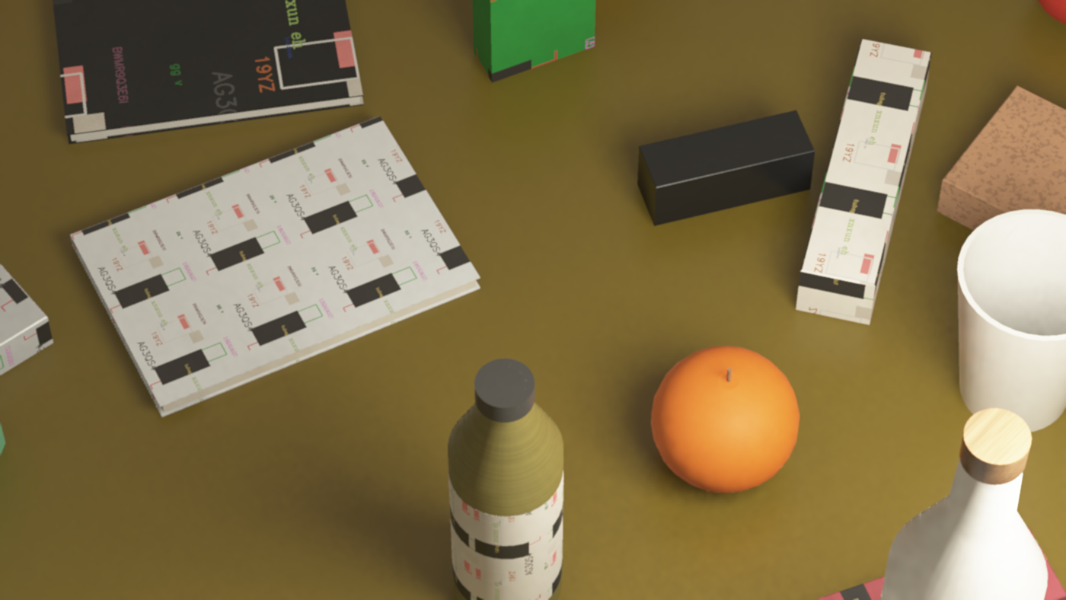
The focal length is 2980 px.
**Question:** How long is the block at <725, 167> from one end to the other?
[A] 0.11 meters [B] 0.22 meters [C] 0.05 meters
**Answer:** A

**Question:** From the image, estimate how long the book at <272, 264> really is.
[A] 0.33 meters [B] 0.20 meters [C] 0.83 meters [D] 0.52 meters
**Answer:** B

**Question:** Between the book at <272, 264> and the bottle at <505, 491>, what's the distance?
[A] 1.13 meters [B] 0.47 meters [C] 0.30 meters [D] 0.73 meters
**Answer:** C

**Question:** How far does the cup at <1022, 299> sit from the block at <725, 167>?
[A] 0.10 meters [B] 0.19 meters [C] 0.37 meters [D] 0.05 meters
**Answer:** B

